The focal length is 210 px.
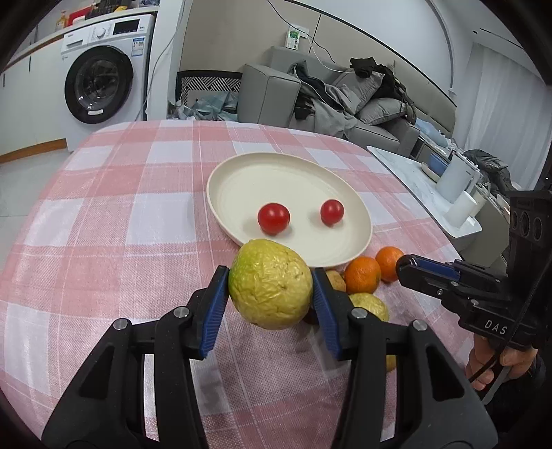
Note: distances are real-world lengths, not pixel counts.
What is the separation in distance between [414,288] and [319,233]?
0.123 m

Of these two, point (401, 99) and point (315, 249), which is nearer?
point (315, 249)

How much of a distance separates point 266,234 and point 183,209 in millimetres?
94

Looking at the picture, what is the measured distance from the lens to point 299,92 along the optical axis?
1.037 meters

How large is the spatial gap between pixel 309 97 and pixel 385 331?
1241 millimetres

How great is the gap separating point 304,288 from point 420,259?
4.99 inches

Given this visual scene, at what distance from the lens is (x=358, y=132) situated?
1204 mm

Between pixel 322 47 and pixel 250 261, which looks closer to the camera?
pixel 250 261

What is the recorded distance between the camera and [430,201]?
64.7 cm

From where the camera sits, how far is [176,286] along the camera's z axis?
154mm

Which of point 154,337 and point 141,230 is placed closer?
point 154,337

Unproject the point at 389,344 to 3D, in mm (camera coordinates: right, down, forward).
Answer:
(47, 51, 63)

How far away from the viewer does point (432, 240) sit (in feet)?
0.972

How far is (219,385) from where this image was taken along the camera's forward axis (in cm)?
10.7

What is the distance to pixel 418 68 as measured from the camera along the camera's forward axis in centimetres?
155.7

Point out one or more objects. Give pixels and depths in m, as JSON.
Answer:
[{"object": "yellow-green guava", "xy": [271, 283], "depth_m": 0.098}, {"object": "pink checked tablecloth", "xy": [104, 225], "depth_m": 0.172}, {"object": "cream plate", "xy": [242, 166], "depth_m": 0.281}]

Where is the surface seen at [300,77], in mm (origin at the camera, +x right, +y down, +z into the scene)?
(178, -825, 1056)

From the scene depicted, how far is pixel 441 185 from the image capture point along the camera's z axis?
77.3 centimetres
